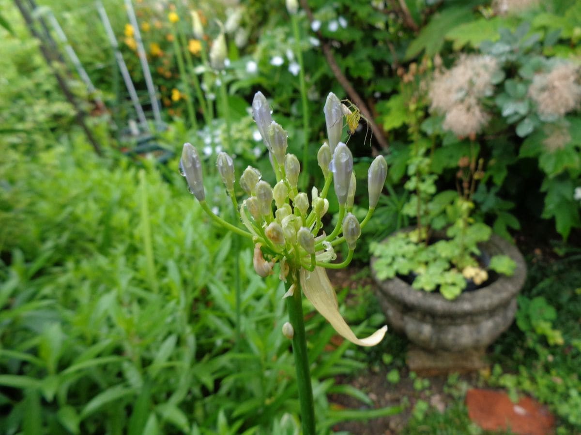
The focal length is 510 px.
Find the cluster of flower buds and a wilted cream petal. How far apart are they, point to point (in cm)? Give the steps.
Cluster of flower buds: at (295, 209), depth ≈ 22.2 cm
Wilted cream petal: at (330, 305), depth ≈ 21.5 cm
Gap in the image plane ≈ 4.4 cm
Depth gap = 22.2 - 21.5 = 0.7 cm
Distance = √(gap in the image plane² + depth gap²) = √(4.4² + 0.7²) = 4.5 cm
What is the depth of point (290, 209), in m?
0.223
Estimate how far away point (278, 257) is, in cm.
21.6
